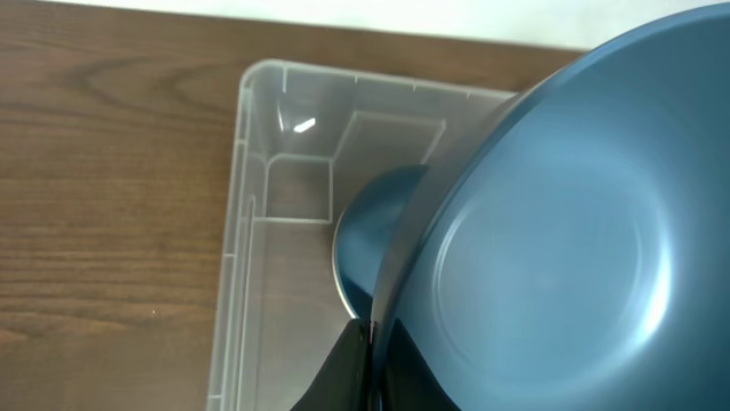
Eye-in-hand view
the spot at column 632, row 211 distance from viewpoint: 14 centimetres
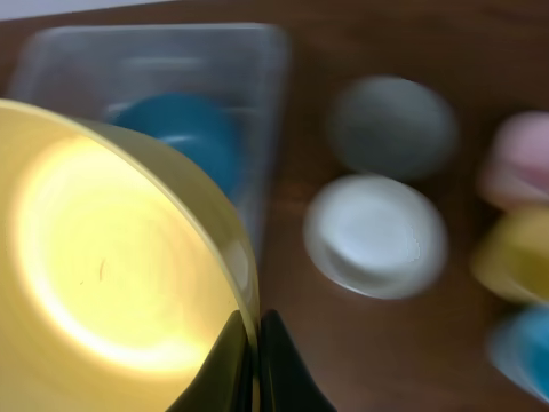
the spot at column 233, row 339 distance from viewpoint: 8 centimetres
